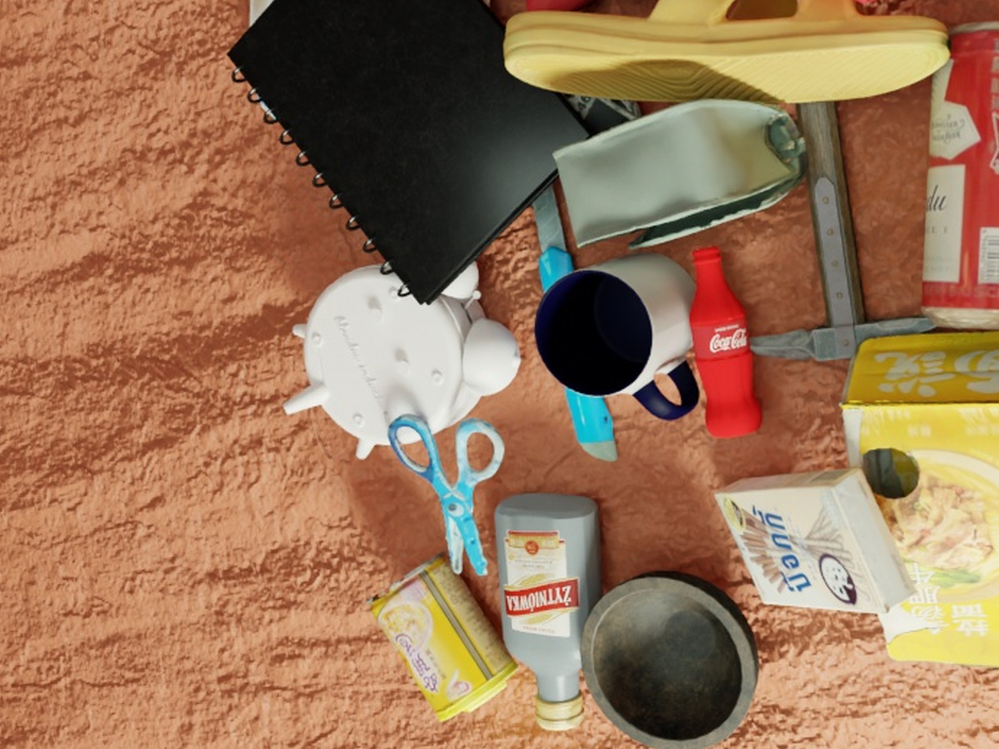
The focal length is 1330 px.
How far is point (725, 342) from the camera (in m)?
0.819
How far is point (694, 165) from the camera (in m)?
0.761
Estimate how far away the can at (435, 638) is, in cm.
95.1
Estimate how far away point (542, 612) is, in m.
0.905
